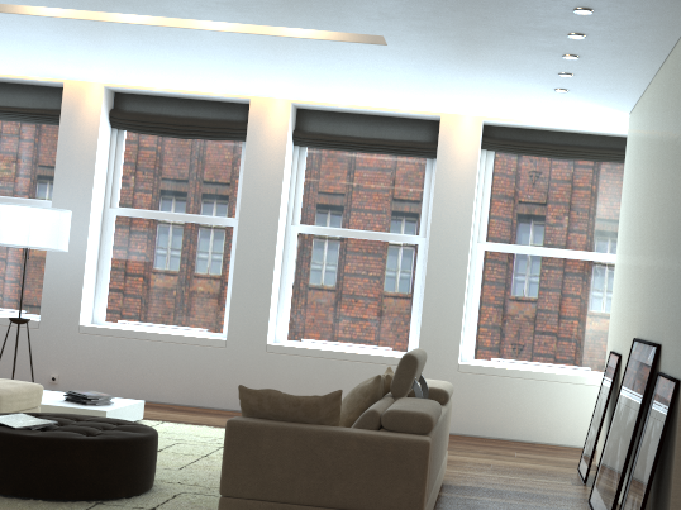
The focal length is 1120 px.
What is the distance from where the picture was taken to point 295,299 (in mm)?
11131

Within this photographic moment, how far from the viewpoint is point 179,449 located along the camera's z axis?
8.02 meters

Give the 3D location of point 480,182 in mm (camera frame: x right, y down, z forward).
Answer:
(1367, -705, 10915)

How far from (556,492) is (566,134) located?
423 cm

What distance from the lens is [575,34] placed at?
6.93 m

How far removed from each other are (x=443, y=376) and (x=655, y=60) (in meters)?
4.17

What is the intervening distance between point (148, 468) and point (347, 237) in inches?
199

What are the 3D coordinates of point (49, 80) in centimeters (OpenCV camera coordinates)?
(-281, -169, 1123)

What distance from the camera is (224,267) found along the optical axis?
11247 mm

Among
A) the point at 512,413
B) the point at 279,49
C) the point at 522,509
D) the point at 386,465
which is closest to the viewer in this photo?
the point at 386,465

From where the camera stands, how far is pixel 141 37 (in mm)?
8591

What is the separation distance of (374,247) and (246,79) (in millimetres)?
2189

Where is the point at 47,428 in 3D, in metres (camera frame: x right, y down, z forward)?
(-1.60, 0.95, 6.30)

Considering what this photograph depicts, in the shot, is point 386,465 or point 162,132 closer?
point 386,465

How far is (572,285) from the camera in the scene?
1075 centimetres

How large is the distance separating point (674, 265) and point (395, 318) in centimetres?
512

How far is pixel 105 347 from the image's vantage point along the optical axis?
11034 millimetres

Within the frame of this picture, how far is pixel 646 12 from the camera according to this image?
6248 millimetres

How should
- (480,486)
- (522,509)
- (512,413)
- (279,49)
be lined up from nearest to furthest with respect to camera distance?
(522,509), (480,486), (279,49), (512,413)

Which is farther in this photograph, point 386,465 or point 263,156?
point 263,156

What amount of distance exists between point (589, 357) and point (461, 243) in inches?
66.0

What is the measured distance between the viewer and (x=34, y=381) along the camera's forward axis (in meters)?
11.1
